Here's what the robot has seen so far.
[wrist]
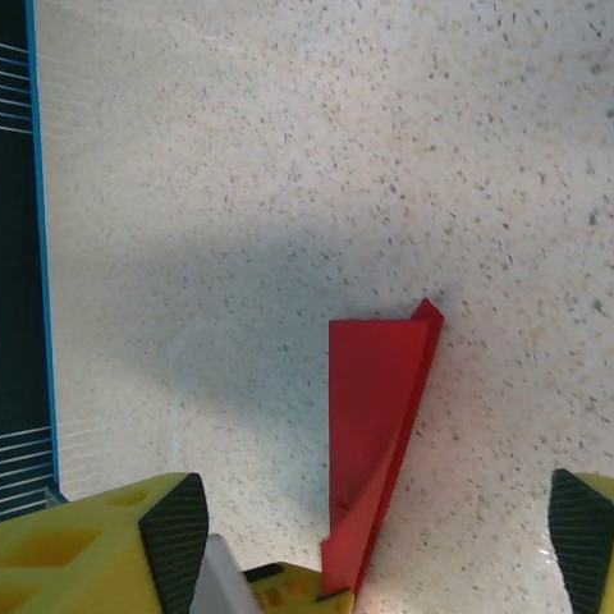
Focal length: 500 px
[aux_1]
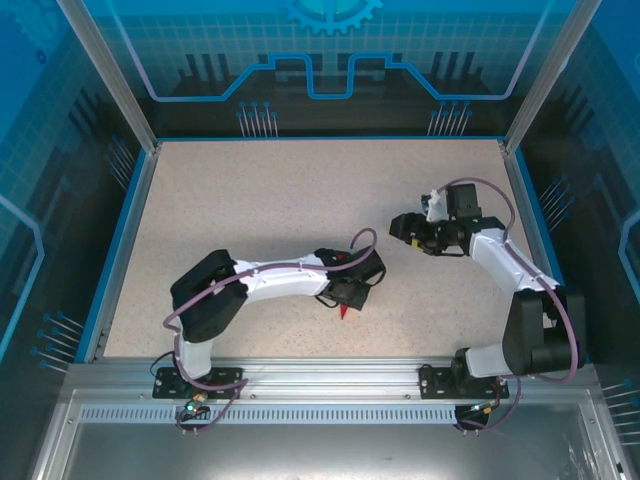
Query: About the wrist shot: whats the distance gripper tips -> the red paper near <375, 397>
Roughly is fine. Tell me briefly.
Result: Around 158 millimetres to the red paper near <375, 397>.
